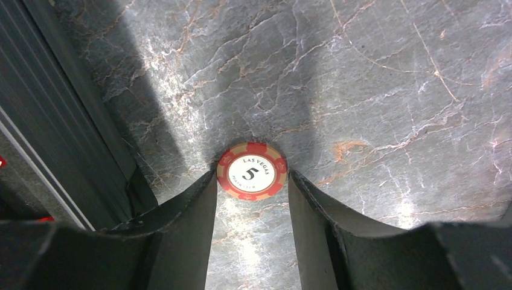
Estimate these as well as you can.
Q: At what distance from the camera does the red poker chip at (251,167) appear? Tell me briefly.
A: 14.3 cm.
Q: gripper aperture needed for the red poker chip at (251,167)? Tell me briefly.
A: I'd put it at 3.9 cm.
